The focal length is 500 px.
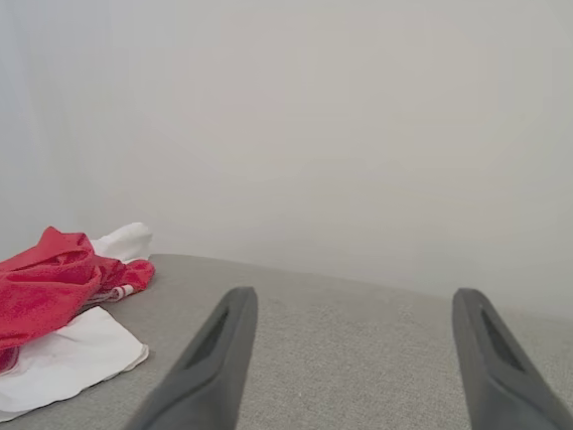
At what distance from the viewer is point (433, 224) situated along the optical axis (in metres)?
0.612

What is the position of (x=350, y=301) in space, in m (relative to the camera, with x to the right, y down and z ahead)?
(0.060, 0.080, 0.455)

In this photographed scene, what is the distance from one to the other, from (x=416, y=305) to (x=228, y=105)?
0.423 metres

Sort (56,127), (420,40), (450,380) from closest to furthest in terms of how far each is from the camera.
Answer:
(450,380), (420,40), (56,127)

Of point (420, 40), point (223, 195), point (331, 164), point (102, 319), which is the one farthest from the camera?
point (223, 195)

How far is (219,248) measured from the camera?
2.787 feet

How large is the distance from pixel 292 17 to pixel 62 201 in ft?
2.252

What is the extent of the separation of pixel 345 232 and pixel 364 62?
23.1cm

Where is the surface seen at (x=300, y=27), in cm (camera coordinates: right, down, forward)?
(1.8, -22.9, 61.3)

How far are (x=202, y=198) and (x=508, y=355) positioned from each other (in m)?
0.768

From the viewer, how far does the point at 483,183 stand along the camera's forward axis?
1.826 feet

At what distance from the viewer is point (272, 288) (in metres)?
0.501

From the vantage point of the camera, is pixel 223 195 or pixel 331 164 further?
pixel 223 195

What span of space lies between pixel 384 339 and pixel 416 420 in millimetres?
93

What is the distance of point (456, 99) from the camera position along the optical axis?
1.769ft

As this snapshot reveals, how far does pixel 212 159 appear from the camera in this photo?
782 millimetres

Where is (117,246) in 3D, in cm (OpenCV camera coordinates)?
(-19.5, 3.7, 61.1)

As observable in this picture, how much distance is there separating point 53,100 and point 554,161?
850mm

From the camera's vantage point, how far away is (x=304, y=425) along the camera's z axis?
311 mm

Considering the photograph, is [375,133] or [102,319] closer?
[102,319]

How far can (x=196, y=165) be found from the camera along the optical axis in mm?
808

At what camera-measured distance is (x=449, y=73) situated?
0.532 meters
